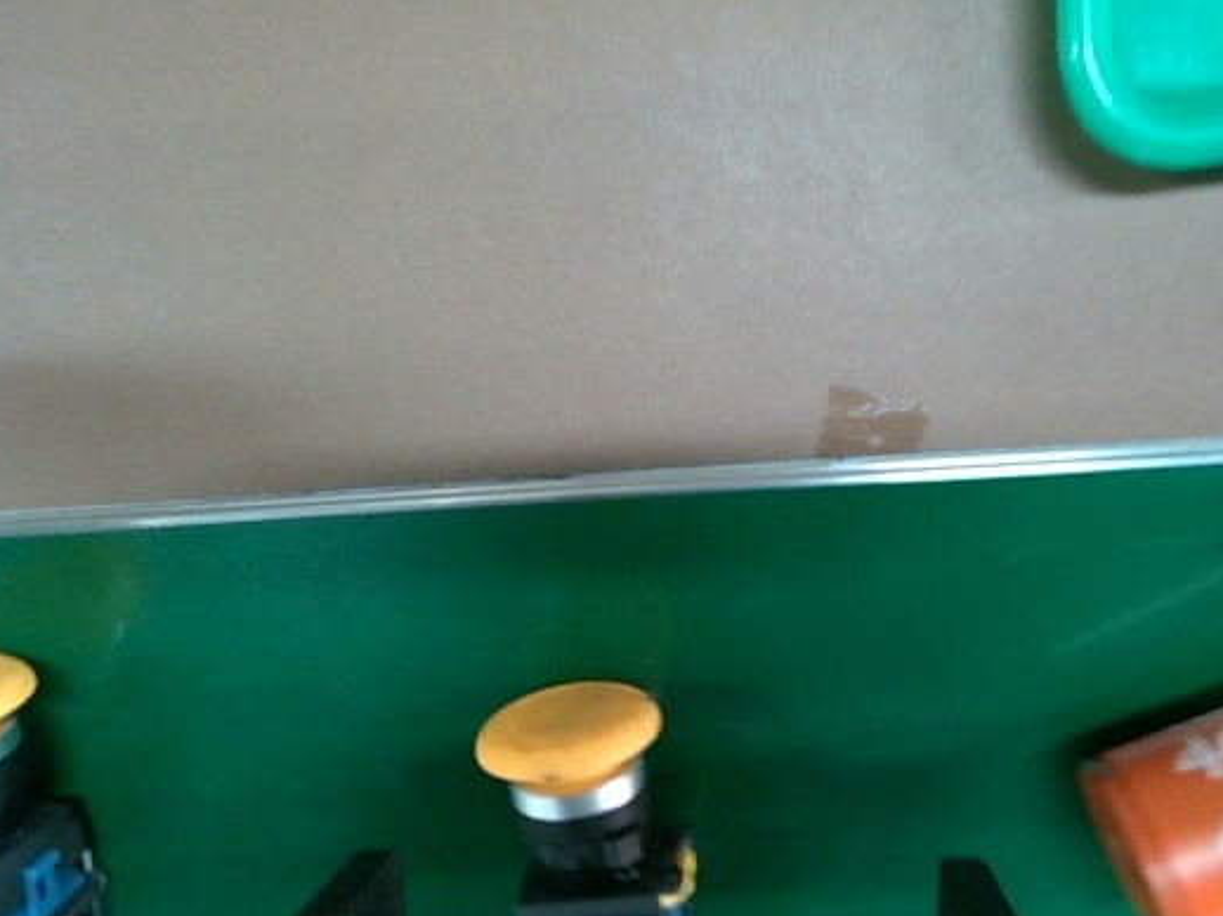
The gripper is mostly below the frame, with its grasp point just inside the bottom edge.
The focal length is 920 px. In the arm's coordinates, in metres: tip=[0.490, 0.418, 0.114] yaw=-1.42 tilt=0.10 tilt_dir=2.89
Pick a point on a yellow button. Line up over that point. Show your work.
Yellow button: pixel (581, 853)
Going straight down, the gripper lands at: (698, 765)
Offset right in the picture: about -0.023 m
Offset up in the picture: about -0.011 m
Picture right, in the arm's axes = (cos(yaw), sin(yaw)) = (cos(-1.42), sin(-1.42)) = (0.150, -0.989)
Picture up, in the arm's axes = (-sin(yaw), cos(yaw)) = (0.989, 0.150)
Move = offset right * picture right + offset up * picture up = -0.023 * (0.150, -0.989) + (-0.011) * (0.989, 0.150) = (-0.014, 0.021) m
New position = tip + move = (0.490, 0.418) + (-0.014, 0.021) = (0.476, 0.439) m
Distance to move = sqrt((-0.014)^2 + 0.021^2) = 0.025 m
Lined up to begin with (within 0.02 m)? 0.025 >= 0.02, so no
